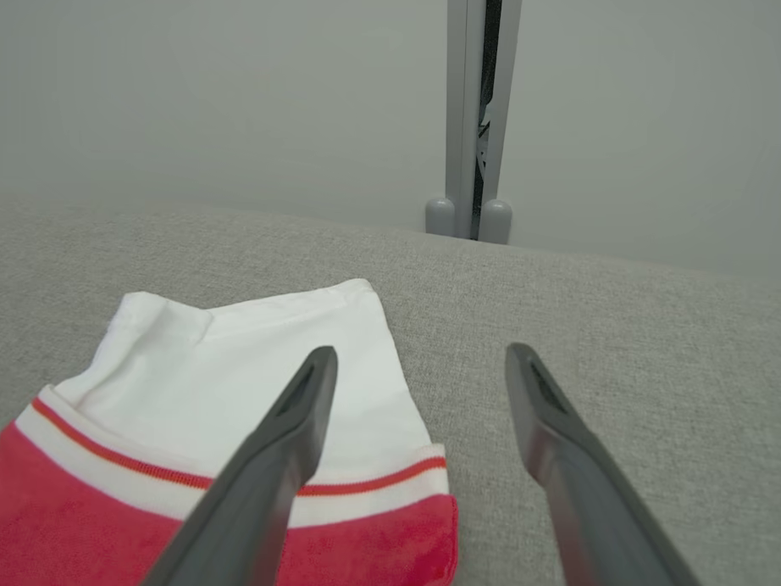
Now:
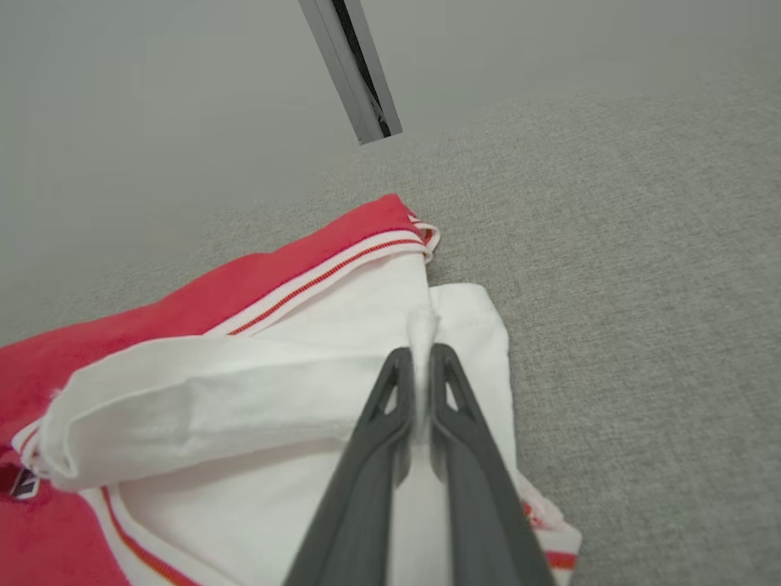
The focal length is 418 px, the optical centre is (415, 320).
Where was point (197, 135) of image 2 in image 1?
[300, 115]
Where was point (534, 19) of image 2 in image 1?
[735, 151]
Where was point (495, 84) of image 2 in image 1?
[653, 197]
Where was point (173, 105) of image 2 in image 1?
[287, 74]
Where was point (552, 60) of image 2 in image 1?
[730, 200]
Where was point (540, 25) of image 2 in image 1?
[737, 160]
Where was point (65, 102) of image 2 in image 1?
[170, 22]
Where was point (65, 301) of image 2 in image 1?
[52, 356]
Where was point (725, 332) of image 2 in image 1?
out of view
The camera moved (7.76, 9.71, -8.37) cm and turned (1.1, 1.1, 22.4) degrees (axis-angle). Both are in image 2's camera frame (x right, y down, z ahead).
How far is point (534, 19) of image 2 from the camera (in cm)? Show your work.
Same point in image 1: (735, 151)
Lens distortion: too large to triangulate
Depth by eye ≈ 49.4 cm
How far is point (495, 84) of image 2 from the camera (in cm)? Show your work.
Same point in image 1: (653, 197)
Lens distortion: small
With the camera's turn undone = (653, 197) rotated by (-1.1, -1.1, -22.4) degrees = (579, 128)
Disparity in x = 579 - 495 = 84 px
Pixels from centre = 579 - 415 = 164 px
Depth = (focal length * move right - pixels from centre * move ahead) / disparity = (418 * 7.76 - 164 * (-8.37)) / 84 = (3243.68 - (-1372.68)) / 84 = 4616.36 / 84 = 55.0 cm
